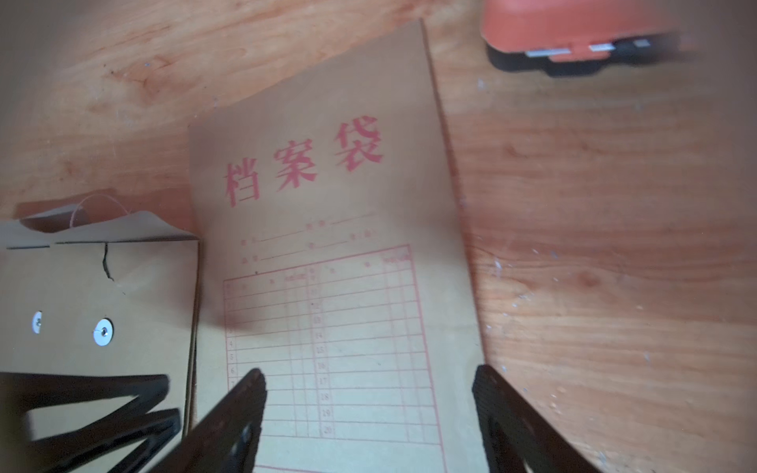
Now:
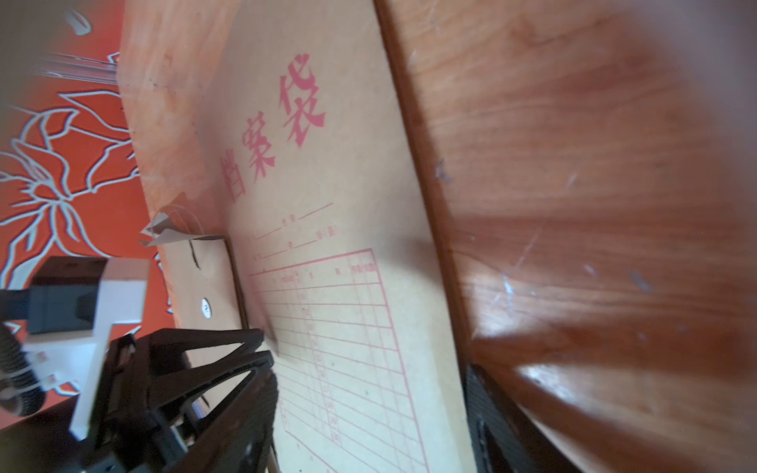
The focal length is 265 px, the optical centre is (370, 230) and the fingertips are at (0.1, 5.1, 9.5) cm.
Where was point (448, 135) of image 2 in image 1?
[469, 184]
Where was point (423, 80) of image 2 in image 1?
[457, 155]
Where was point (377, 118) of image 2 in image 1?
[431, 167]
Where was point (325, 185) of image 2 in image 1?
[371, 200]
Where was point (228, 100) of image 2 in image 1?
[263, 121]
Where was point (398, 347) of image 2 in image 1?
[423, 325]
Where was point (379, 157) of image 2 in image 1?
[428, 188]
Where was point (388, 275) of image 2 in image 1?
[422, 263]
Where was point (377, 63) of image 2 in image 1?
[436, 140]
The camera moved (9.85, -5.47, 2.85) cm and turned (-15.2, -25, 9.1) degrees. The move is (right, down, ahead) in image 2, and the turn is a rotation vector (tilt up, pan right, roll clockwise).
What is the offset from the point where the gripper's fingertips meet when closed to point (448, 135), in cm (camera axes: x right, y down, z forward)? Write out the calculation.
In image 1: (469, 184)
Lens distortion: small
With the camera's turn undone = (469, 184) rotated by (15.2, 25, -9.1) degrees = (644, 38)
Shift in x = 644 - 448 = 196 px
Pixels from centre = 644 - 370 = 274 px
Depth = (focal length × move right - pixels from centre × move ahead) / shift = (265 × 9.85 - 274 × 2.85) / 196 = (2610.25 - 780.9) / 196 = 1829.35 / 196 = 9.3 cm
Right of the camera ≈ 2.8 cm
Down from the camera ≈ -3.1 cm
Offset = (right, down, depth) - fingertips = (2.8, -3.1, 9.3) - (0.1, 5.1, 9.5) = (2.7, -8.2, -0.2) cm
Between the fingers? no
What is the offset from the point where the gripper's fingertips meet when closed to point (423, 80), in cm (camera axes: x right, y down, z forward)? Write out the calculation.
In image 1: (457, 155)
Lens distortion: small
With the camera's turn undone = (457, 155) rotated by (15.2, 25, -9.1) degrees = (620, -3)
Shift in x = 620 - 423 = 197 px
Pixels from centre = 620 - 370 = 250 px
Depth = (focal length × move right - pixels from centre × move ahead) / shift = (265 × 9.85 - 250 × 2.85) / 197 = (2610.25 - 712.5) / 197 = 1897.75 / 197 = 9.6 cm
Right of the camera ≈ 1.9 cm
Down from the camera ≈ -5.1 cm
Offset = (right, down, depth) - fingertips = (1.9, -5.1, 9.6) - (0.1, 5.1, 9.5) = (1.8, -10.2, 0.1) cm
Between the fingers? no
